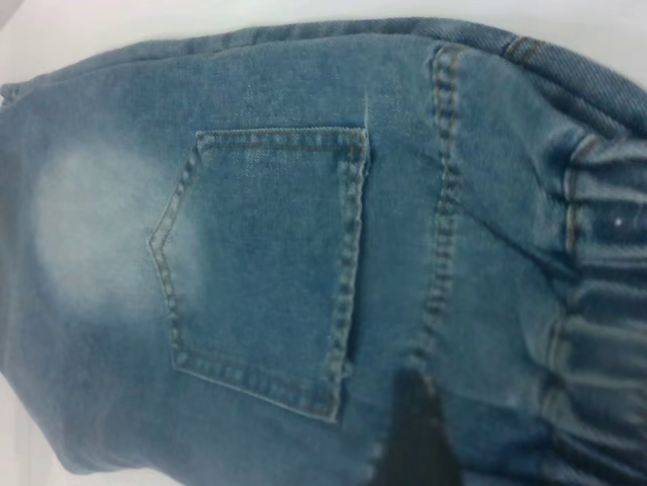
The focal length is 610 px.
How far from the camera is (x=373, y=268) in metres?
0.244

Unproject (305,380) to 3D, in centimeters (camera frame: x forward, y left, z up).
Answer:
(26.6, 0.5, -5.7)

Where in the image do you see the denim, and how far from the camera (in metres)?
[274, 253], 0.279 metres

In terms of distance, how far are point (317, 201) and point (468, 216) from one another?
7.2cm

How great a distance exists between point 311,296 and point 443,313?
2.55 inches

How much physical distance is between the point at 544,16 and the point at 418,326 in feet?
0.377

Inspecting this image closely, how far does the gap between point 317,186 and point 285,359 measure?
7.9 cm

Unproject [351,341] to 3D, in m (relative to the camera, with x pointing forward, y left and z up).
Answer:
(0.251, -0.014, -0.038)

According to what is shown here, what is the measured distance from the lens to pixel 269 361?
0.282 metres

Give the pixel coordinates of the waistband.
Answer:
(606,304)

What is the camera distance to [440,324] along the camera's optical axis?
0.222 metres

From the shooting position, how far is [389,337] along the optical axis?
0.238m

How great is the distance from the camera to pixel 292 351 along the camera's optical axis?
0.894 ft

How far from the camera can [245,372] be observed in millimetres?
293

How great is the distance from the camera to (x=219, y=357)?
30.6 cm

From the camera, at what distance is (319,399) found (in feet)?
0.854
